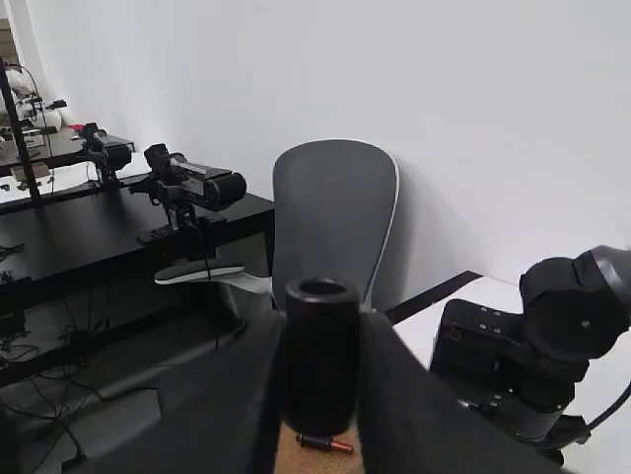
- Not the pixel distance, the real one: how far is pixel column 196, row 304 from the raised sleeve near column 320, row 386 in metres? A rough figure will do.
- 2.4m.
- Is the raised sleeve near column 320, row 386 out past 0.2m from the camera? True or false?
- False.
- Estimate the camera's range to pixel column 196, row 304. Measure in metres. A rough figure will do.
- 2.4m.
- Can you tell how far pixel column 567, row 427 is from the camera in metres? A rough figure will do.
- 0.5m.
- Compared to pixel column 231, row 215, how much farther from the lens is pixel column 92, row 16 in metres? A rough figure will do.
- 1.2m.
